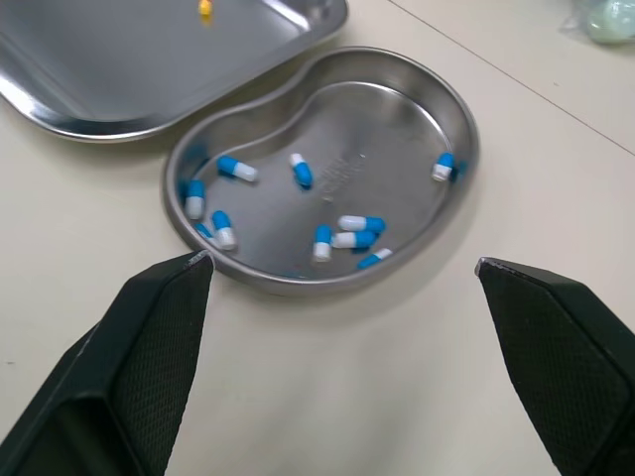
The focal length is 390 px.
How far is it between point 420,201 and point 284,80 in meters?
0.112

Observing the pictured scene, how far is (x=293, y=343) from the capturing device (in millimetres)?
161

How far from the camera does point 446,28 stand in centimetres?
31.6

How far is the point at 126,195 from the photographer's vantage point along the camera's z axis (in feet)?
0.611

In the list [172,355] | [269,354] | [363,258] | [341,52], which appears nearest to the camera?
[172,355]

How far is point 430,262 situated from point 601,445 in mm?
134

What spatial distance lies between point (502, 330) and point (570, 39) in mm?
365

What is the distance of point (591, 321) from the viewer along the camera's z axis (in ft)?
0.214

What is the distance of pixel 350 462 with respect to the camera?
0.141 meters

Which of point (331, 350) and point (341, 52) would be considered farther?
point (341, 52)

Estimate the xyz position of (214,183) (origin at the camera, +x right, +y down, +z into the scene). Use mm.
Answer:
(-52, -28, 194)

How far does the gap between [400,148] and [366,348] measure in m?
0.125

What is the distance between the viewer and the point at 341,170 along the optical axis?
0.706ft

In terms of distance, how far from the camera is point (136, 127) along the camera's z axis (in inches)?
7.03

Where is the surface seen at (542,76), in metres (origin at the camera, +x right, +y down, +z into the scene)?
(0.175, -0.128, 0.302)

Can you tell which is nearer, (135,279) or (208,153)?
(135,279)

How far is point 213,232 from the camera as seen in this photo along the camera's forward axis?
0.180m

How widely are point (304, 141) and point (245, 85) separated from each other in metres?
0.042

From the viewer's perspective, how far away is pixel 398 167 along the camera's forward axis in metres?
0.224

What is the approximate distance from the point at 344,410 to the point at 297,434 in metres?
0.020

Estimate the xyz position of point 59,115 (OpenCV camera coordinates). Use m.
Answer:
(-0.119, -0.057, 0.175)

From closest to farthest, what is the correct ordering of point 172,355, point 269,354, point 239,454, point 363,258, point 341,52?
point 172,355, point 239,454, point 269,354, point 363,258, point 341,52
